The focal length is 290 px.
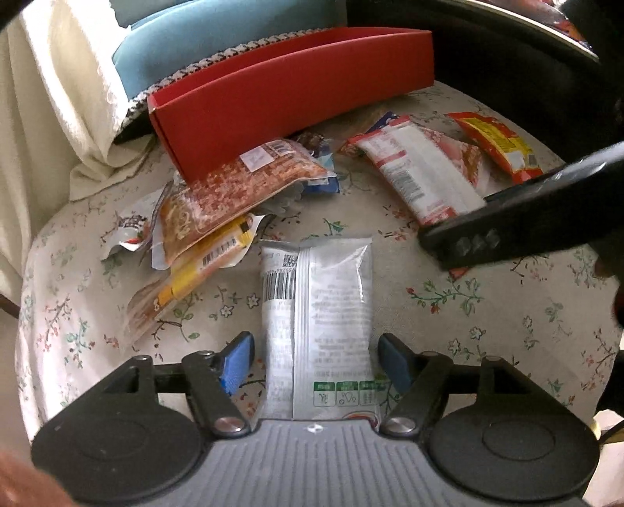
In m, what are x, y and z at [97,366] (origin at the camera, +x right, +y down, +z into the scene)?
(-0.154, 0.067, 0.158)

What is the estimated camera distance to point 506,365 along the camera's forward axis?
0.080 metres

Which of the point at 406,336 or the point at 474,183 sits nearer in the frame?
the point at 406,336

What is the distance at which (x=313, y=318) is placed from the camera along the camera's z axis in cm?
14.6

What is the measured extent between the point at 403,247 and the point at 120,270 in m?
0.217

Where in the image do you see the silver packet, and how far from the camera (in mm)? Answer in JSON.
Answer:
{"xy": [320, 312], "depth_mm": 147}

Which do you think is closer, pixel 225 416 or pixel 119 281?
pixel 225 416

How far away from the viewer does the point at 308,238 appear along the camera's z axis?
0.644ft

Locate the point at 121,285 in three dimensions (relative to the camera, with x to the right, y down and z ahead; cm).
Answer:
(-14.9, 1.1, 19.1)

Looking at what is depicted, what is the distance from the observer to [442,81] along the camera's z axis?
0.991 ft

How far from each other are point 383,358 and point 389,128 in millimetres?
180

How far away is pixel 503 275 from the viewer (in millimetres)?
172

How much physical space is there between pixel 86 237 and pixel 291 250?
0.225 metres

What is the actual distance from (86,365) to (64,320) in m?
0.056

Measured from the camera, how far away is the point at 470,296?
0.167 metres

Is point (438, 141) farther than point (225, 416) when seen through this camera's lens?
Yes

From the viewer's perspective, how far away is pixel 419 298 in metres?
0.169

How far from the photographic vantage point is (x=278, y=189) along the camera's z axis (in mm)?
161
